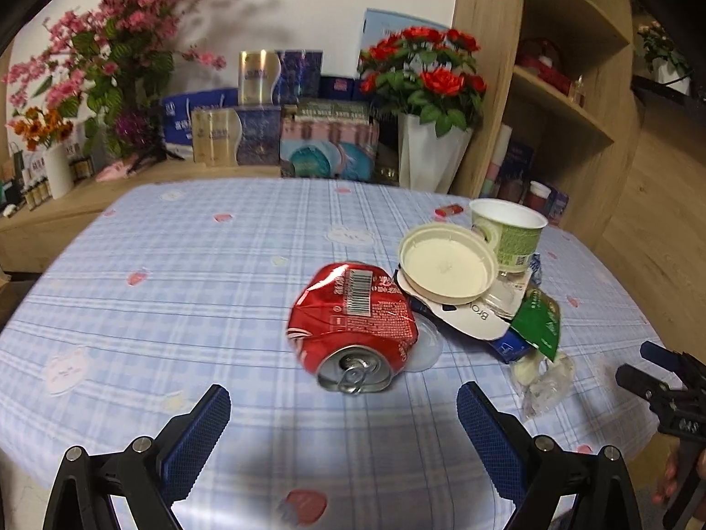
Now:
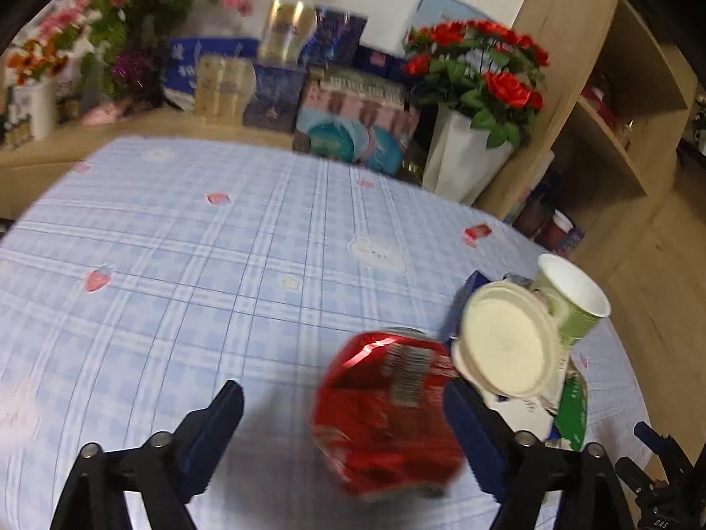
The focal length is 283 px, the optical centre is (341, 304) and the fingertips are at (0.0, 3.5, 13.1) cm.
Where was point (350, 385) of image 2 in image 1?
[312, 303]
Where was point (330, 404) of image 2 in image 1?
[297, 315]
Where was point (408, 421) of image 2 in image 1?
[359, 323]
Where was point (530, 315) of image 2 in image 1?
[466, 243]
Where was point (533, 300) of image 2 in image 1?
[467, 232]
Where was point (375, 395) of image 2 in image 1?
[332, 308]
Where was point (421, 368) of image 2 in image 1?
[366, 286]
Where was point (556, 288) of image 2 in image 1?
[483, 216]
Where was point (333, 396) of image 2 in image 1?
[299, 311]
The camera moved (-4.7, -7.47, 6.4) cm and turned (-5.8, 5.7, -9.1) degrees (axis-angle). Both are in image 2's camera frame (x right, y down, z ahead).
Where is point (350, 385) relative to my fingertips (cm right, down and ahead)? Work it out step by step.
Match in image 1: (312, 303)
Lens distortion: small
With the camera's turn undone = (312, 303) rotated by (5.8, -5.7, 9.1) degrees = (286, 267)
Shift in y = 267 - 385 = -118 px
Pixels from centre = 267 - 304 = -37 px
Depth = (focal length · move down - pixels from centre · move ahead) / shift = (283 · (-7.47) - (-37) · 6.4) / (-118) = (-2114.01 - (-236.8)) / (-118) = -1877.21 / (-118) = 15.9 cm
Right of the camera ≈ 0.5 cm
Down from the camera ≈ 4.7 cm
From the fingertips = (right, down, depth) - fingertips = (0.5, 4.7, 15.9) - (0.0, 3.5, 13.1) = (0.5, 1.2, 2.8) cm
If I closed now, would that point be between the fingertips? no
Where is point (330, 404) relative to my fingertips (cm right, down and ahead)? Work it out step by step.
Match in image 1: (297, 315)
Lens distortion: small
With the camera's turn undone = (297, 315) rotated by (5.8, -5.7, 9.1) degrees = (269, 277)
Shift in y = 277 - 404 = -127 px
Pixels from centre = 277 - 304 = -27 px
Depth = (focal length · move down - pixels from centre · move ahead) / shift = (283 · (-7.47) - (-27) · 6.4) / (-127) = (-2114.01 - (-172.8)) / (-127) = -1941.21 / (-127) = 15.3 cm
Right of the camera ≈ -0.6 cm
Down from the camera ≈ 5.7 cm
From the fingertips = (right, down, depth) - fingertips = (-0.6, 5.7, 15.3) - (0.0, 3.5, 13.1) = (-0.6, 2.2, 2.2) cm
If I closed now, would that point be between the fingertips? no
